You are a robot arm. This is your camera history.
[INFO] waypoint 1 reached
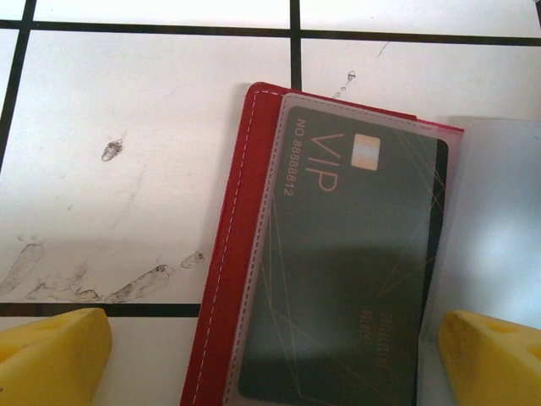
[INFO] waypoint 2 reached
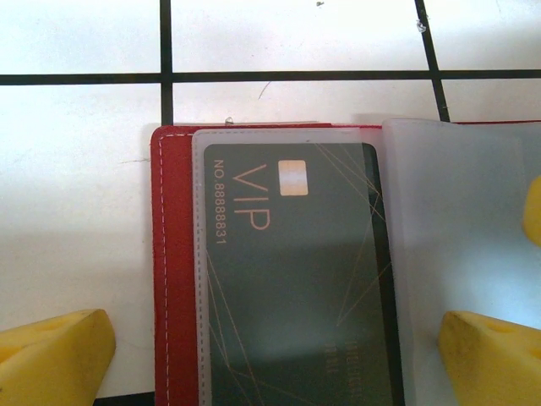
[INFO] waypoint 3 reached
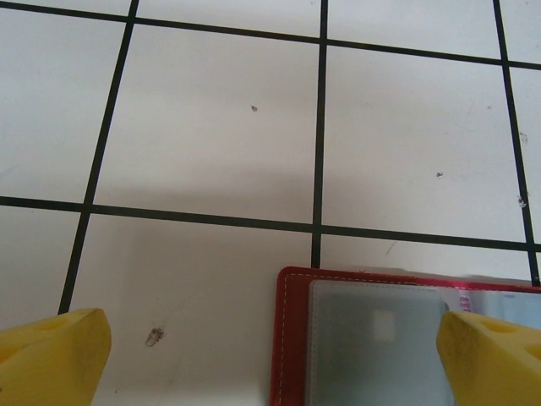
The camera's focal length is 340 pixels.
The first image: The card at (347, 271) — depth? 9.7 centimeters
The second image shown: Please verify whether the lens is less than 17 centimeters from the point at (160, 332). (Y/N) Y
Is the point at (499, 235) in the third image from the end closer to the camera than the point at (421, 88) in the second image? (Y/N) Y
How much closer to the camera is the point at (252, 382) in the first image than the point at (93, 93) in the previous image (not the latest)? 2.1 centimeters
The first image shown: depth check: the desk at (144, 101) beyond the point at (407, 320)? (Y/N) Y
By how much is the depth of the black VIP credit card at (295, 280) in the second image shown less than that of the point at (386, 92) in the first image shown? 2.4 centimeters
